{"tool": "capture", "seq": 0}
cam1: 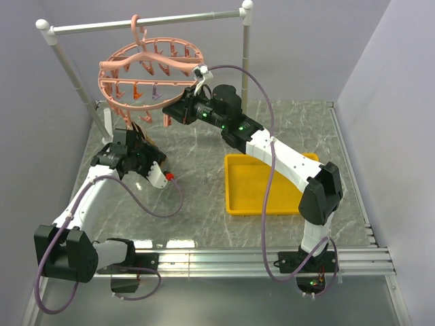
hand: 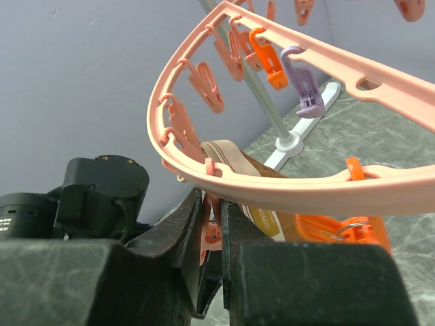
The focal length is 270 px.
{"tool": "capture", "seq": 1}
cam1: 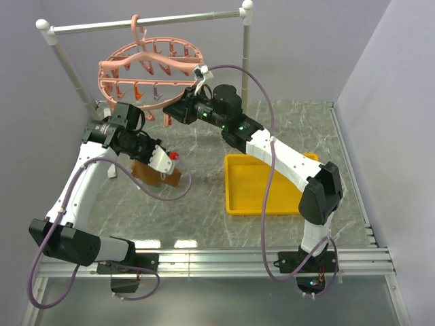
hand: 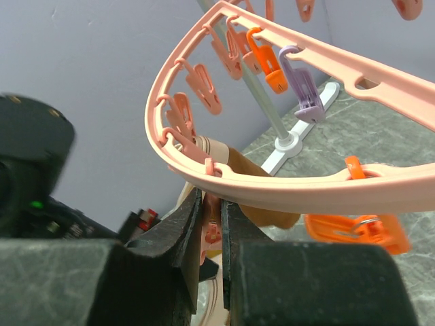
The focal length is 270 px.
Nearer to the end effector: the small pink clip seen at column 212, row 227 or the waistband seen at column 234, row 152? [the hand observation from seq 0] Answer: the small pink clip
